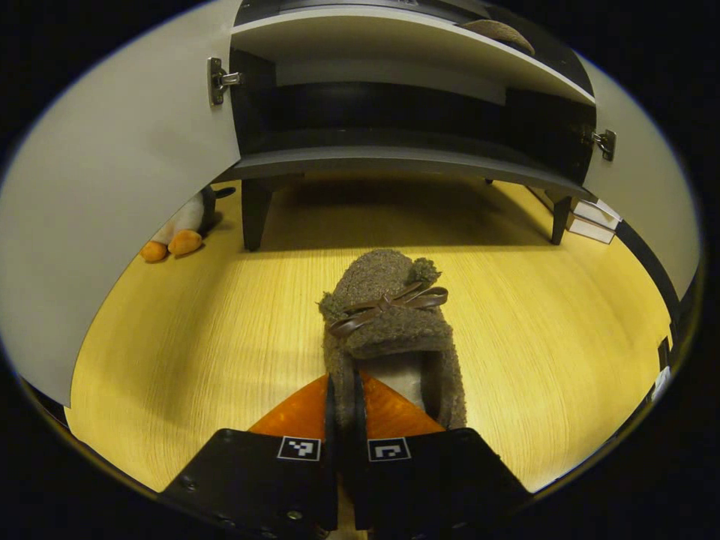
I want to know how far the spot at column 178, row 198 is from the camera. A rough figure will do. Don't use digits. One hundred twenty-five millimetres.
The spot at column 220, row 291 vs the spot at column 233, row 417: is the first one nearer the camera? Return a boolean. False
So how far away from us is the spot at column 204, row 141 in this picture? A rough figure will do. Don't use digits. One hundred thirty-eight millimetres.
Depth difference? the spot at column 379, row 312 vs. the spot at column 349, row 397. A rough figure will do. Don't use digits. Twenty-one millimetres.
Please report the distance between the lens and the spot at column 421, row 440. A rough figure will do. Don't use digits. Sixty-two millimetres.
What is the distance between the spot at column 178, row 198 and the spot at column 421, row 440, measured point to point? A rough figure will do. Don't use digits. Two hundred four millimetres.
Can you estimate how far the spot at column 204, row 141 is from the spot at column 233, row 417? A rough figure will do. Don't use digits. Two hundred fifty-eight millimetres.
